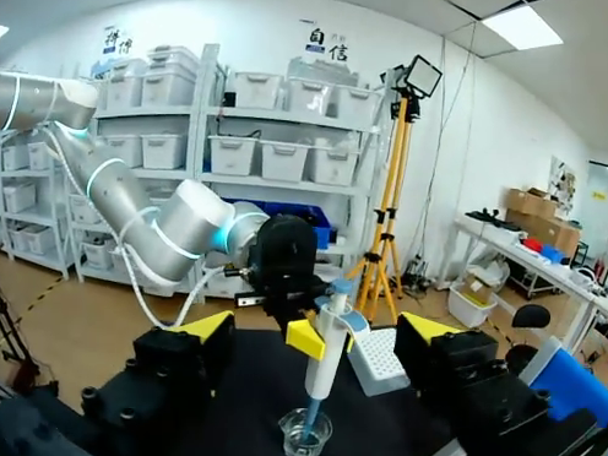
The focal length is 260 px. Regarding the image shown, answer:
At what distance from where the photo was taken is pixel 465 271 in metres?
2.195

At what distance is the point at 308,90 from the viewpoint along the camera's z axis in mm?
1443

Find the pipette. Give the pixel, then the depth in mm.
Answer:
[325, 361], 211 mm

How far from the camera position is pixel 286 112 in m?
1.443

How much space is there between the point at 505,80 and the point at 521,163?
1114 mm

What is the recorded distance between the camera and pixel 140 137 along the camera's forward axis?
144.2 centimetres

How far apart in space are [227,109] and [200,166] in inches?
15.16

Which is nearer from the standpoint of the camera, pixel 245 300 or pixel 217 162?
pixel 245 300

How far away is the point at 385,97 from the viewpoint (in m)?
1.493

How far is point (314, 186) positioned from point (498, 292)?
2500 millimetres

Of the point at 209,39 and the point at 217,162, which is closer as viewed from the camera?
the point at 217,162

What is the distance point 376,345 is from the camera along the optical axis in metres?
0.467

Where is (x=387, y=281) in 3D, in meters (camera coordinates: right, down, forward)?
(0.837, 0.537, 2.462)

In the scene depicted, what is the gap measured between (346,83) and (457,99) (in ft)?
4.091

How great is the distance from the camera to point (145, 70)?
4.152ft

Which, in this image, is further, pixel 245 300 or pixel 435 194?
pixel 435 194

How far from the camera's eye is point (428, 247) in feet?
8.315

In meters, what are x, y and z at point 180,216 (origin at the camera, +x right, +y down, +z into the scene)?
(-0.183, -0.017, 0.354)
